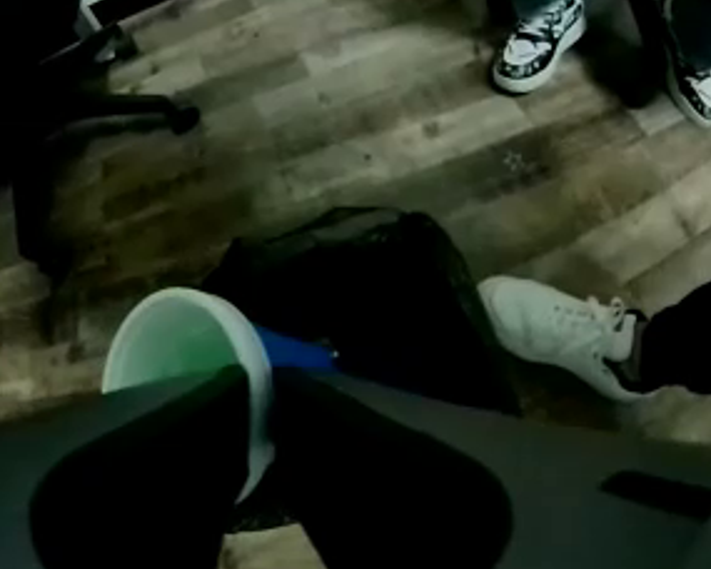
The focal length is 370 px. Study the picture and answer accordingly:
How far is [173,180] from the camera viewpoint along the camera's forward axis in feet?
2.177

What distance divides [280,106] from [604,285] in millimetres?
676

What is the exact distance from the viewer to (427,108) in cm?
69.0

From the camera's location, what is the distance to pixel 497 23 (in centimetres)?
74.4

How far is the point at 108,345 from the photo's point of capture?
585 mm

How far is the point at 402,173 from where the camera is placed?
0.658m

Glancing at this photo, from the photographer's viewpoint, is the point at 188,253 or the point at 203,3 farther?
the point at 203,3

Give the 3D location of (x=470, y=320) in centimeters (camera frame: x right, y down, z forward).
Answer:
(8.2, 2.7, 28.1)

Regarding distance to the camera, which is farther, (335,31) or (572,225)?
(335,31)

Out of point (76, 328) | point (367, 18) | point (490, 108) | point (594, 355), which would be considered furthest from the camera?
point (367, 18)

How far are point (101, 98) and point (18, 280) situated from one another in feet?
1.427

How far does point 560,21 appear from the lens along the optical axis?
0.644 m

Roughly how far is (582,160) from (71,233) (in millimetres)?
1016

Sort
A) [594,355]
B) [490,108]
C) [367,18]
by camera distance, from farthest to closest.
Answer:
1. [367,18]
2. [490,108]
3. [594,355]

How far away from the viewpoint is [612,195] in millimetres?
640

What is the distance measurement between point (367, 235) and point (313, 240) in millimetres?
44

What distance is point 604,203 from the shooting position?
63.7 cm

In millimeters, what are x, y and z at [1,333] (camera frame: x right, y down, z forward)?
(-704, 147, 582)

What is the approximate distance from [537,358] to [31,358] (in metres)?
0.850

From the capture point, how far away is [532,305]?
51.6cm

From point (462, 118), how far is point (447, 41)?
22.0 cm

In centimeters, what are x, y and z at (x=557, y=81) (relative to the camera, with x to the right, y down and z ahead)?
(44.3, -39.2, 70.1)

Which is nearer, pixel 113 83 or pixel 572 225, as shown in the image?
pixel 572 225
